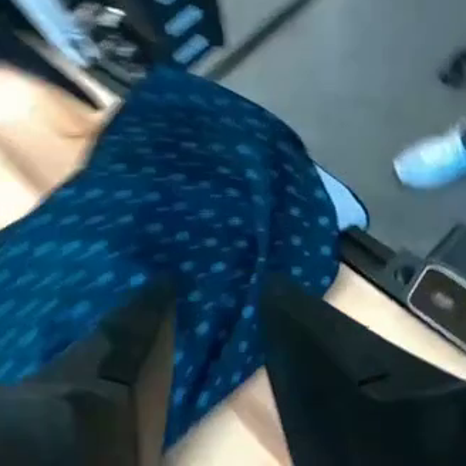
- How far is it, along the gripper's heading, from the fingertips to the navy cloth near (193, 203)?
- 144 mm.
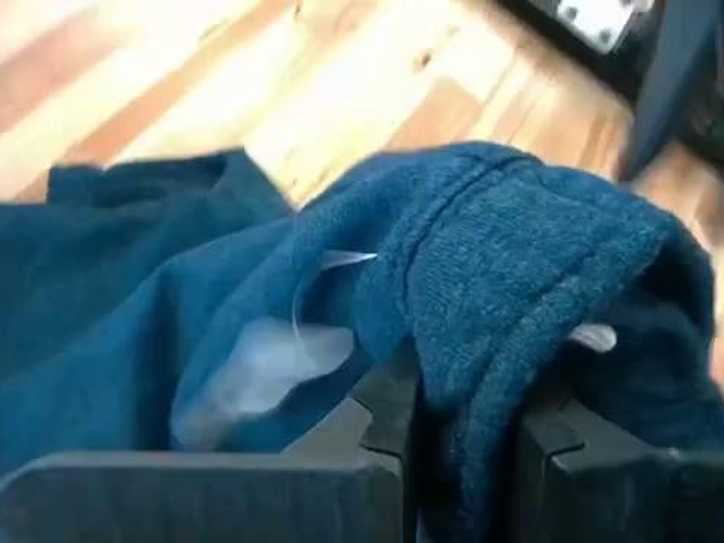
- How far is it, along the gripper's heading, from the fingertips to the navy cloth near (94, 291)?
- 105 mm.
